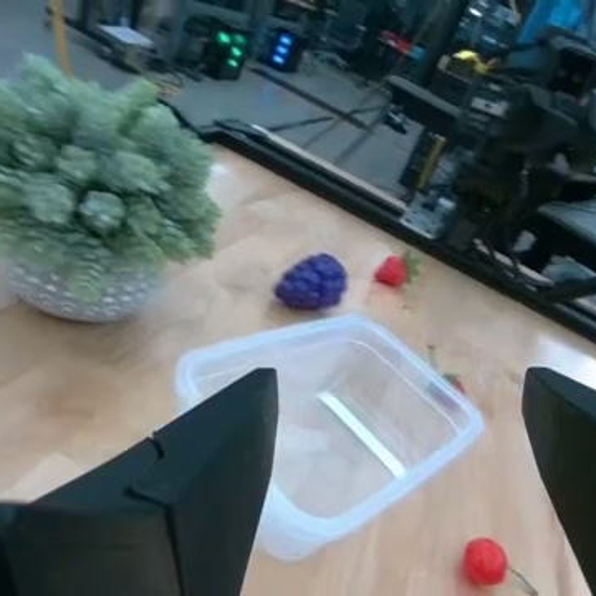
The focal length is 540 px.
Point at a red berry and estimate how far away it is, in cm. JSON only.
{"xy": [482, 555], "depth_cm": 29.3}
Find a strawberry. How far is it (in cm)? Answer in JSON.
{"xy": [398, 270], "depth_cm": 59.4}
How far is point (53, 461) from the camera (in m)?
0.255
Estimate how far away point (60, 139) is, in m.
0.276
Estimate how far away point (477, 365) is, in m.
0.520
